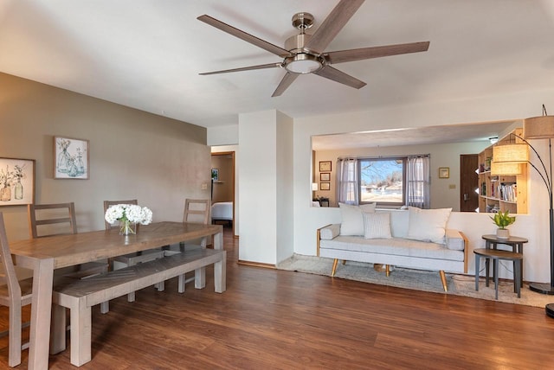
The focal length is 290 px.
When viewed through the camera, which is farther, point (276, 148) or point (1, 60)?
point (276, 148)

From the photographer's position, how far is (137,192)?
4.41 meters

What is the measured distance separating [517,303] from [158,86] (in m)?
4.52

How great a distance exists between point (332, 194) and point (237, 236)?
337cm

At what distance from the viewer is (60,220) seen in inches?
110

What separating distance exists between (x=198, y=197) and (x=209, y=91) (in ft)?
8.30

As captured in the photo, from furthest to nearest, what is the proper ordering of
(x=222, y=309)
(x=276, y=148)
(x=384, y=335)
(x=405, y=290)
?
(x=276, y=148), (x=405, y=290), (x=222, y=309), (x=384, y=335)

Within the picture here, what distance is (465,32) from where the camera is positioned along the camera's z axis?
2213 mm

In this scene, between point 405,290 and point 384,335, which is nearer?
point 384,335

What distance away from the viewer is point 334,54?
1960mm

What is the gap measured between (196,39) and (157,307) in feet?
8.27

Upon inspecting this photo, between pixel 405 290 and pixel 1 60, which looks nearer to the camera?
pixel 1 60

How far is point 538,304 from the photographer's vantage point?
301 cm

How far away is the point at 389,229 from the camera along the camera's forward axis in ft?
13.5

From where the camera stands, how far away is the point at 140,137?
4.48 m

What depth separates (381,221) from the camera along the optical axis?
13.4 feet

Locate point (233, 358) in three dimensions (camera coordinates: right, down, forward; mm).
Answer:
(-308, 1223, 2076)

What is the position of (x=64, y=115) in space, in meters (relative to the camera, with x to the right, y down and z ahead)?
(-2.55, -0.84, 3.54)

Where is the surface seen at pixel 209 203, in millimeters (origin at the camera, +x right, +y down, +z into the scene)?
(-831, 228, 3602)

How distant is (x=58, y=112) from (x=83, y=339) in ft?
8.96

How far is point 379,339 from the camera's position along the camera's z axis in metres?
2.33

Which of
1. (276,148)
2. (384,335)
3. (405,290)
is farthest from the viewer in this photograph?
(276,148)

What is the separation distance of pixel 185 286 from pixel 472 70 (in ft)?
12.8
